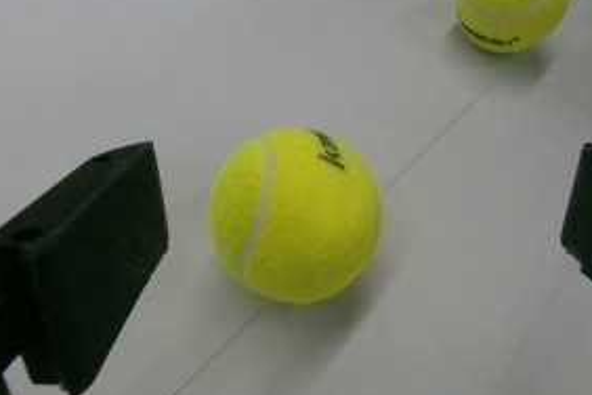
- How wide is the yellow-green tennis ball at (294, 200), for grasping purposes?
1: 15 mm
2: 30 mm
3: 7 mm
4: 60 mm
- 4
- Give the depth of the yellow-green tennis ball at (294, 200) relative to the camera.
1: 146 mm
2: 215 mm
- 1
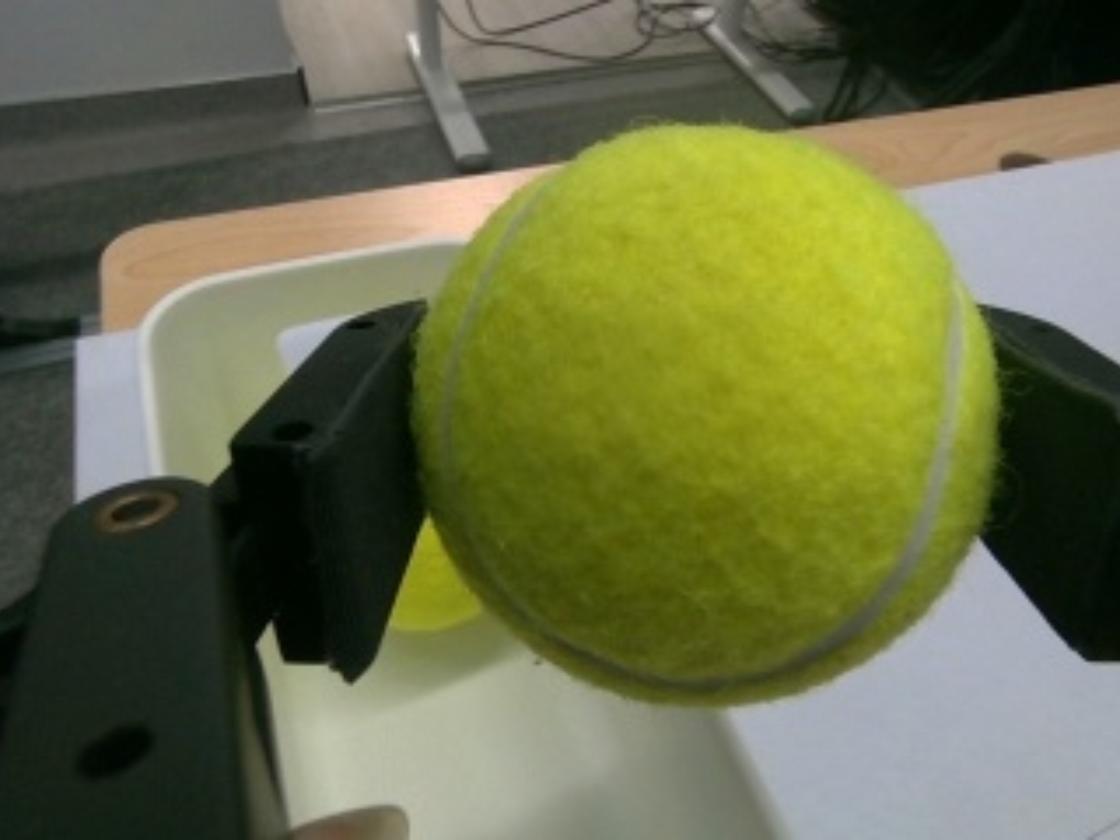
- Give the depth of the yellow-green tennis ball at (705, 372) relative to the camera.
1: 47 mm
2: 29 mm
3: 76 mm
- 3
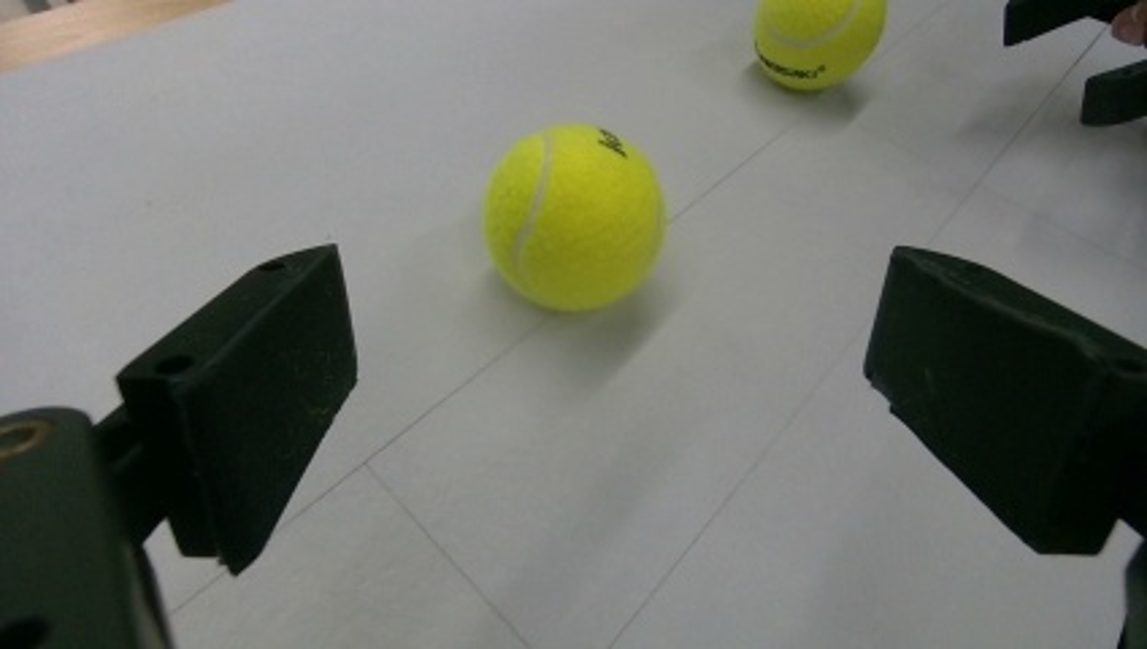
- Give the depth of the fuzzy yellow tennis ball at (574, 206) relative to the camera.
1: 401 mm
2: 85 mm
3: 184 mm
- 3
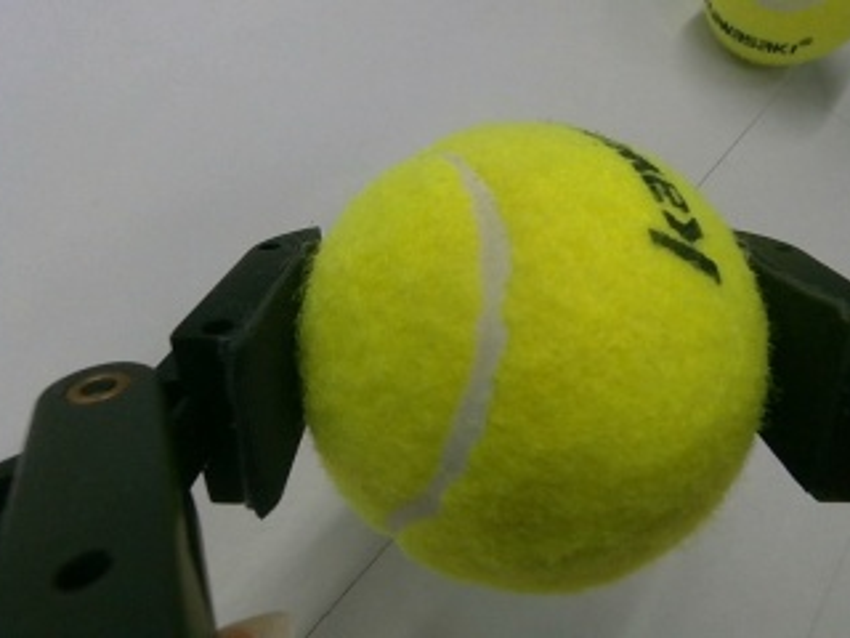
- Give the depth of the yellow-green tennis ball at (532, 320) relative to the camera.
1: 66 mm
2: 31 mm
- 1
